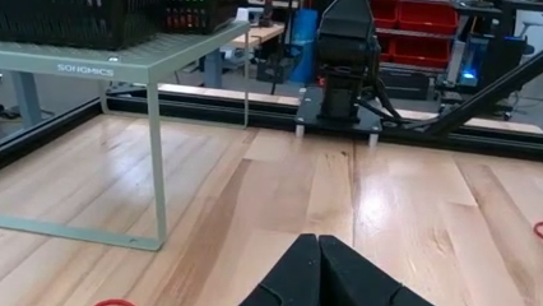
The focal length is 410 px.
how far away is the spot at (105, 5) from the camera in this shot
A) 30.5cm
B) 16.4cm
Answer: A) 30.5cm
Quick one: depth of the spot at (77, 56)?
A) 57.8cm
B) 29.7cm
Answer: B) 29.7cm
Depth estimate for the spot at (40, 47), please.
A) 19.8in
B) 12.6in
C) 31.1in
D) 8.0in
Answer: B) 12.6in
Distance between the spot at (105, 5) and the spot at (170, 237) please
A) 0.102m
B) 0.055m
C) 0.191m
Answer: C) 0.191m
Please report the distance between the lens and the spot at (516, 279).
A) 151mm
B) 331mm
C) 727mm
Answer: B) 331mm
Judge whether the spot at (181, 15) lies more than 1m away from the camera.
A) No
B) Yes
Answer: A) No
